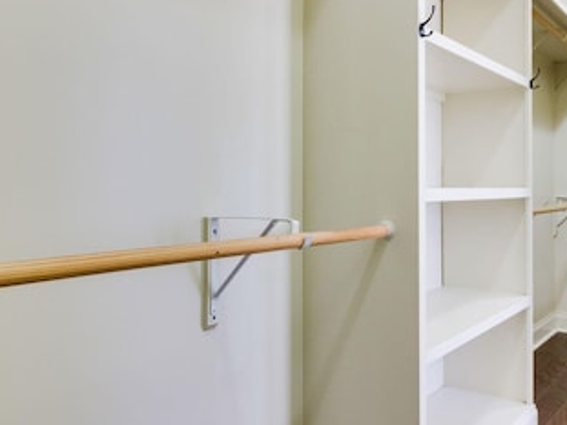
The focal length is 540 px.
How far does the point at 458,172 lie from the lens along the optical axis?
2.31 meters

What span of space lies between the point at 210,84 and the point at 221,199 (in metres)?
0.30

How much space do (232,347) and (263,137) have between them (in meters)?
0.59

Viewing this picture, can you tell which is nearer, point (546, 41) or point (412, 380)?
point (412, 380)

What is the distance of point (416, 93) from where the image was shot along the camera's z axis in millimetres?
1433

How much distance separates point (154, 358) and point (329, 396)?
1.93ft

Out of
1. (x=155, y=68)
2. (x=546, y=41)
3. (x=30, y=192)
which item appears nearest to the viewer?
(x=30, y=192)

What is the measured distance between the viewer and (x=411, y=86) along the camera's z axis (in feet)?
4.74

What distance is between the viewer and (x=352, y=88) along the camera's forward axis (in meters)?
1.57

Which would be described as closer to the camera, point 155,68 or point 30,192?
point 30,192

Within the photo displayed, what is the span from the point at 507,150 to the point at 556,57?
1.89m

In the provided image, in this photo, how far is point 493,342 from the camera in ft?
7.47

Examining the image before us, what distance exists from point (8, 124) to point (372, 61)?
36.6 inches

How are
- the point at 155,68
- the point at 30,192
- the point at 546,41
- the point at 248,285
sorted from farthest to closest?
the point at 546,41, the point at 248,285, the point at 155,68, the point at 30,192

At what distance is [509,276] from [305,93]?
4.00ft

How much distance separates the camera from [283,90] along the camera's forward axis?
1628 millimetres

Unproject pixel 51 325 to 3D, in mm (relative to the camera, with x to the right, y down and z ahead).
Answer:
(-450, 222, 1149)

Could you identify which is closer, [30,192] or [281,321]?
[30,192]

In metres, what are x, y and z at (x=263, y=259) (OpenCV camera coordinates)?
(-0.05, 0.13, 1.58)

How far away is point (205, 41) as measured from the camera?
1.41 meters

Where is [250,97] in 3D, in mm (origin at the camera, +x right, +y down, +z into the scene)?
(-84, -324, 1527)

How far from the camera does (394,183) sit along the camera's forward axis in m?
1.49

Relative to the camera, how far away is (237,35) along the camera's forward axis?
149 centimetres
